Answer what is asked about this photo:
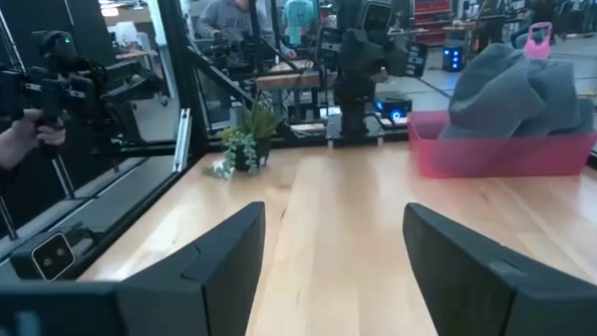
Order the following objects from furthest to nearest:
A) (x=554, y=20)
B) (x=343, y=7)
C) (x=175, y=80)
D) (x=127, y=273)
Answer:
1. (x=554, y=20)
2. (x=175, y=80)
3. (x=343, y=7)
4. (x=127, y=273)

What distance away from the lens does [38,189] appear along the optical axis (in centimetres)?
262.8

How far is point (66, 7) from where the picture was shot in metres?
2.527

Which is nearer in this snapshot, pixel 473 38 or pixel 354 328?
pixel 354 328

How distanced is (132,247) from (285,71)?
5.089 ft

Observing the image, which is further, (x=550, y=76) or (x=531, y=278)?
(x=550, y=76)

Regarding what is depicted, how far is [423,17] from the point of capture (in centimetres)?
406.6

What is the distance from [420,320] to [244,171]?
423mm

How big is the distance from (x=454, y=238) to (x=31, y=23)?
311.9 centimetres

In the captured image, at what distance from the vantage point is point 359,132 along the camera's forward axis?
70.7 centimetres

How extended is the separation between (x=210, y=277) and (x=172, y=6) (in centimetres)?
72.6

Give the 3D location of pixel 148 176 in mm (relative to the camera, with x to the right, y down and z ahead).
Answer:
(-293, 16, 644)

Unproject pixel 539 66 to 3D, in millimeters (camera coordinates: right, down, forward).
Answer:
(337, -142, 447)

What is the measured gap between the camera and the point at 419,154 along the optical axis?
0.540 m

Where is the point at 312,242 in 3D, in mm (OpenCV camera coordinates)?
(18, 92, 404)

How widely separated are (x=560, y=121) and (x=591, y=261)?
8.91 inches

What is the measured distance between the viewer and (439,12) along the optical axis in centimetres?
400.5

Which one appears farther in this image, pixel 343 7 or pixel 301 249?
pixel 343 7

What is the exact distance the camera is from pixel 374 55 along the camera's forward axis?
490 mm

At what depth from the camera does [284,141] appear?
0.735 meters

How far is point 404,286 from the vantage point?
0.321m

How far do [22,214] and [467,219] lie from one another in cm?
317.4

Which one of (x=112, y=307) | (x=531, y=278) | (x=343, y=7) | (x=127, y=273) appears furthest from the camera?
(x=343, y=7)
